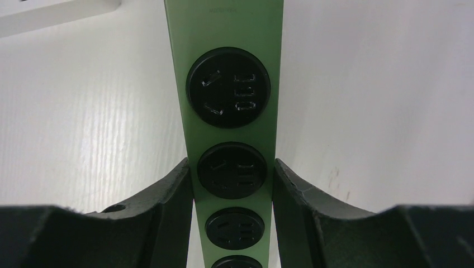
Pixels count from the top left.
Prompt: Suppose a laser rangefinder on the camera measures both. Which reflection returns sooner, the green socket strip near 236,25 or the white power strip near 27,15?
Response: the green socket strip

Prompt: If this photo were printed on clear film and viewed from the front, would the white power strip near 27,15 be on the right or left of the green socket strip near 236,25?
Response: left

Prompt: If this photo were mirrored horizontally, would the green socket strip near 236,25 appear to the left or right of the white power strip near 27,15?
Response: left

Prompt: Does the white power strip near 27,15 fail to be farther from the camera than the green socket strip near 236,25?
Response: no

